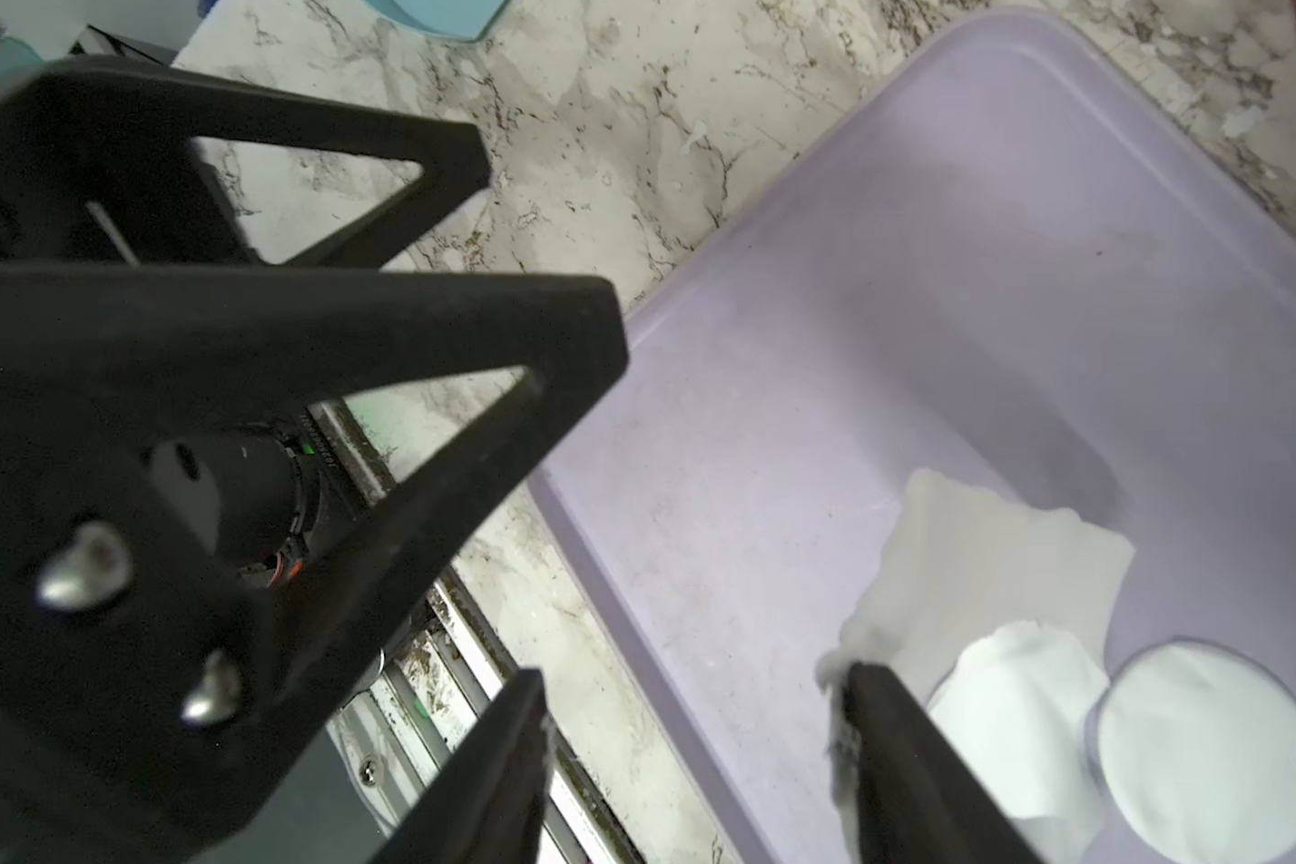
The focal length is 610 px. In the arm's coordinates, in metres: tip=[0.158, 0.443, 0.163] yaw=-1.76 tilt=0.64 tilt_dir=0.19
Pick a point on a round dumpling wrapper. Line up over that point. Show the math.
Round dumpling wrapper: pixel (1206, 754)
Spot straight below the gripper: (787, 550)
Offset right in the image ≈ 0.135 m
Offset up in the image ≈ -0.053 m
Image right, in the arm's axes = (cos(yaw), sin(yaw)) = (cos(-1.76), sin(-1.76)) = (-0.188, -0.982)
Image up, in the arm's axes = (-sin(yaw), cos(yaw)) = (0.982, -0.188)
Move = offset right × image right + offset up × image up = 0.135 × (-0.188, -0.982) + (-0.053) × (0.982, -0.188) = (-0.077, -0.123) m
Target = tip + move = (0.158, 0.443) + (-0.077, -0.123) = (0.081, 0.320) m
Distance to move = √((-0.077)² + (-0.123)²) = 0.145 m
Lined up to begin with (within 0.02 m)? 0.145 ≥ 0.02, so no
